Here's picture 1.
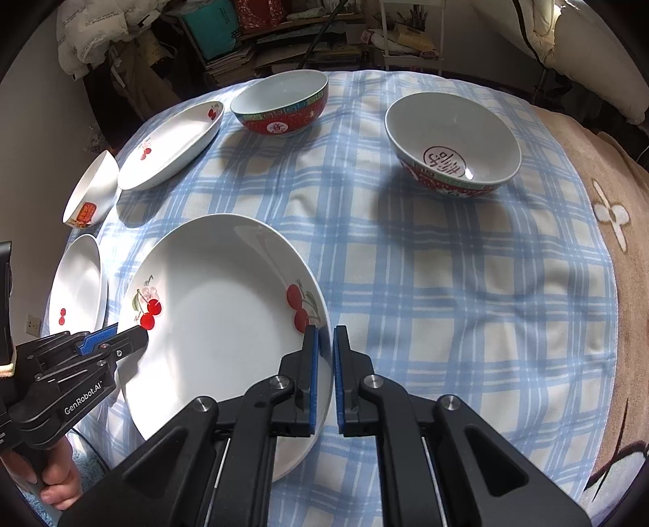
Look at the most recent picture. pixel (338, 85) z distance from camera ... 11.1 in
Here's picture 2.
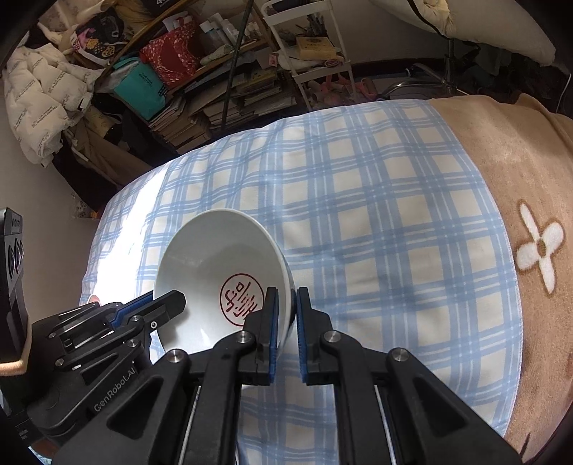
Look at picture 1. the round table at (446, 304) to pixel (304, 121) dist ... 8.4 in
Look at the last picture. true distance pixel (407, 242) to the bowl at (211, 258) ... 6.3 in
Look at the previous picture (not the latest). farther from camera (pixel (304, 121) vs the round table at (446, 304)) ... Pixel (304, 121)
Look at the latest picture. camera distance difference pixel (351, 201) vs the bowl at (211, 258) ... 1.8 in
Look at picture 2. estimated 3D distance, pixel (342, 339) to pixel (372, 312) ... 4.0 in
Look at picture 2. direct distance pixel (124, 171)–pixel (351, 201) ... 46.4 in
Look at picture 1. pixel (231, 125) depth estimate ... 10.8 in
